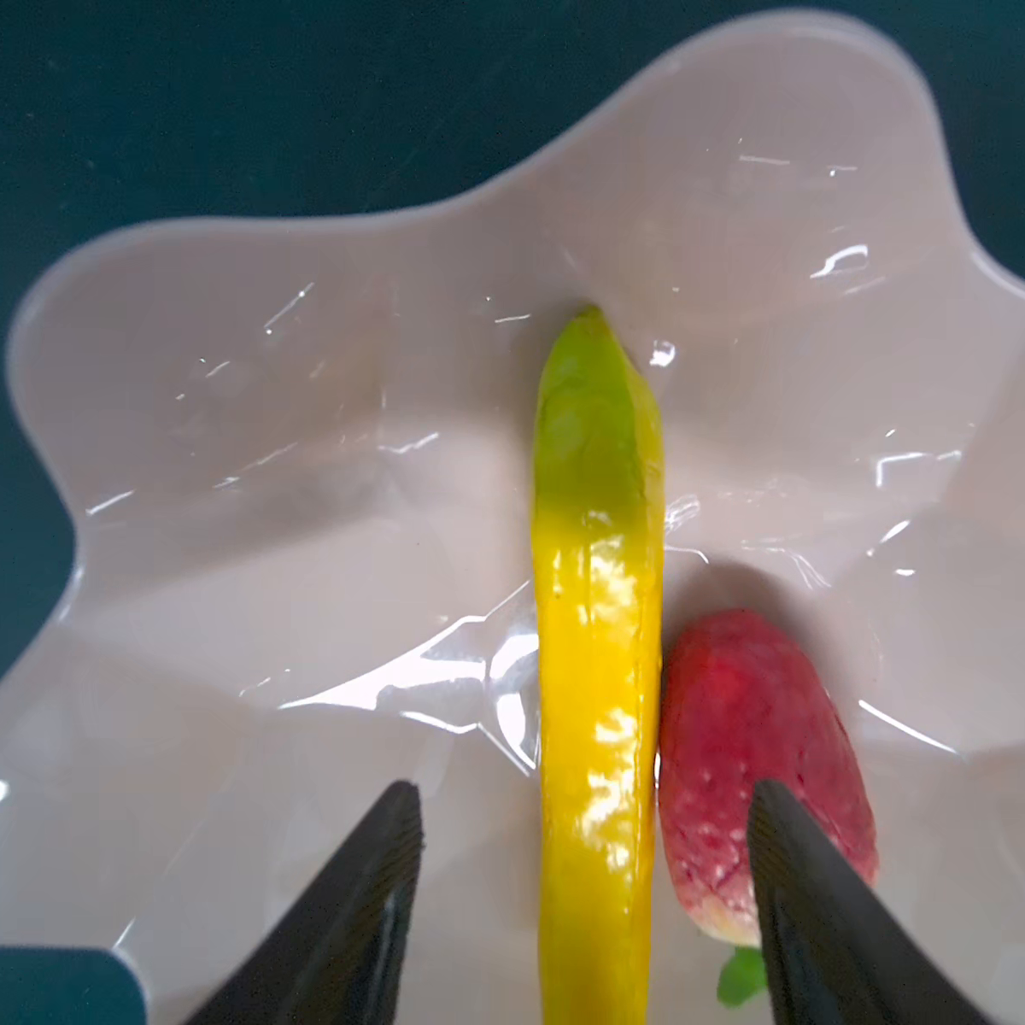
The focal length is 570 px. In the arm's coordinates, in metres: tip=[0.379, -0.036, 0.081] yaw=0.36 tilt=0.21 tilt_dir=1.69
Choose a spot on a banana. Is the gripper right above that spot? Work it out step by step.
Banana: at (595, 621)
Where the gripper would land: (579, 715)
Error right in the picture ≈ 0.004 m
Error up in the picture ≈ 0.021 m
Picture right, in the arm's axes = (cos(yaw), sin(yaw)) = (cos(0.36), sin(0.36)) = (0.936, 0.352)
Picture up, in the arm's axes = (-sin(yaw), cos(yaw)) = (-0.352, 0.936)
Move = error right × picture right + error up × picture up = 0.004 × (0.936, 0.352) + 0.021 × (-0.352, 0.936) = (-0.004, 0.021) m
Goal = tip + move = (0.379, -0.036) + (-0.004, 0.021) = (0.375, -0.015) m
Distance to move = √((-0.004)² + 0.021²) = 0.021 m
Lined up (within 0.02 m)? 0.021 ≥ 0.02, so no
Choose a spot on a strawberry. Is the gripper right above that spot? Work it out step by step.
Strawberry: at (748, 711)
Where the gripper would land: (579, 715)
Error right in the picture ≈ 0.040 m
Error up in the picture ≈ -0.005 m
Picture right, in the arm's axes = (cos(yaw), sin(yaw)) = (cos(0.36), sin(0.36)) = (0.936, 0.352)
Picture up, in the arm's axes = (-sin(yaw), cos(yaw)) = (-0.352, 0.936)
Move = error right × picture right + error up × picture up = 0.040 × (0.936, 0.352) + (-0.005) × (-0.352, 0.936) = (0.039, 0.009) m
Goal = tip + move = (0.379, -0.036) + (0.039, 0.009) = (0.418, -0.027) m
Distance to move = √(0.039² + 0.009²) = 0.040 m
Lined up (within 0.02 m)? 0.040 ≥ 0.02, so no
